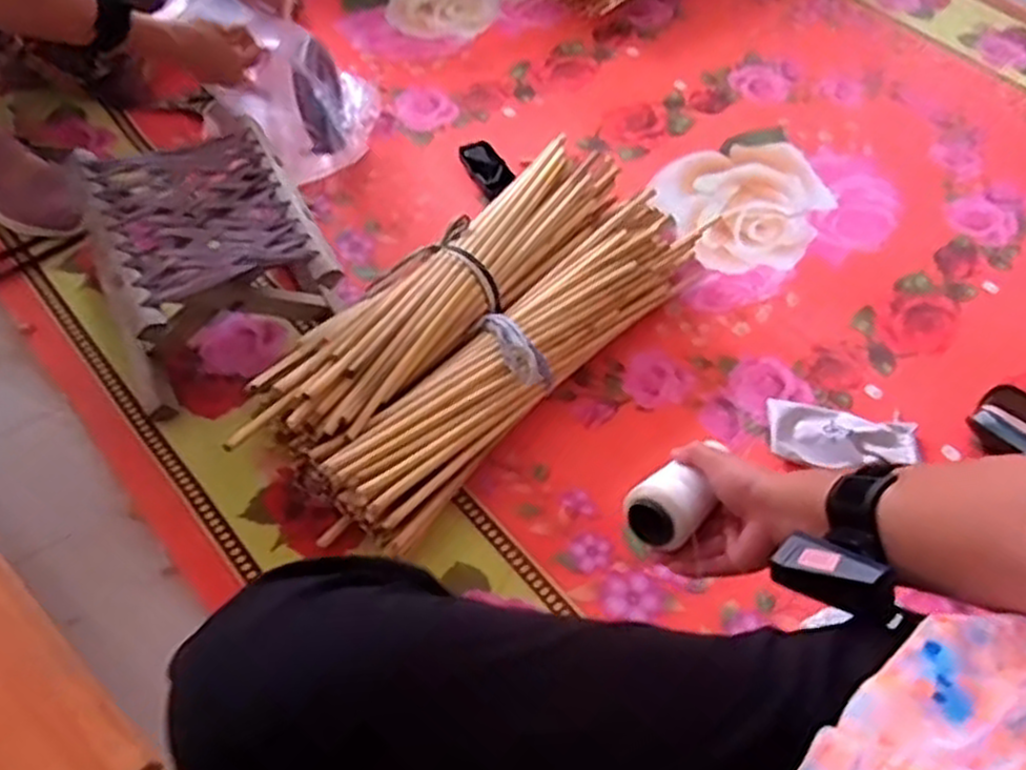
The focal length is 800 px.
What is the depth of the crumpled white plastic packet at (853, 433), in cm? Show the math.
Edges: (768, 427), (920, 453)
Actual span ≈ 18.5 cm
Span in pixels = √((920 − 768)² + (453 − 427)²) = 154 px
Distance = focal length × actual span / span in pixels = 800 × 18.5 / 154 = 96.1 cm
